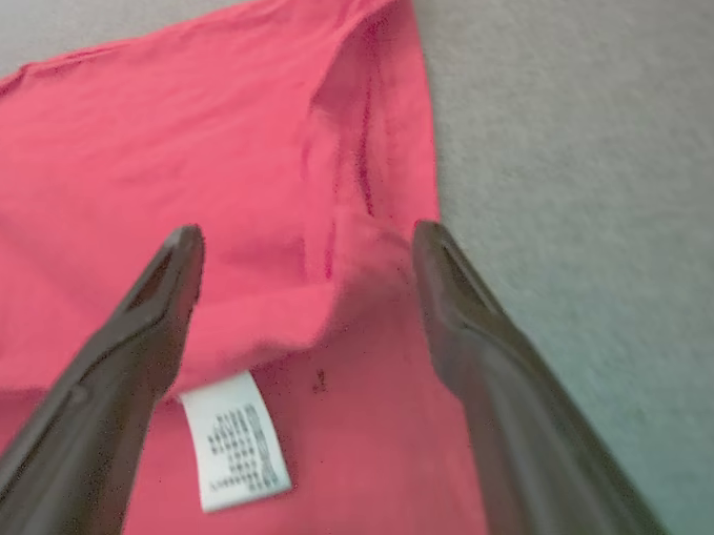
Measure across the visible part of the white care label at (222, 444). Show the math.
Physical size ≈ 2.3 cm
Edge pixels: (195, 453), (274, 429)
Apparent size = √((274 − 195)² + (453 − 429)²) = 83 px
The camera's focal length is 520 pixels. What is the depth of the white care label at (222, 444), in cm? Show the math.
Distance from the camera = focal length × physical size / apparent size = 520 × 2.3 / 83 = 14.4 cm
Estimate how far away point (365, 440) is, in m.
0.141
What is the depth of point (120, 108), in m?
0.234
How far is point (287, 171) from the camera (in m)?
0.185
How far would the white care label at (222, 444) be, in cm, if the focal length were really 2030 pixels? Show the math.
Distance from the camera = focal length × physical size / apparent size = 2030 × 2.3 / 83 = 56.3 cm
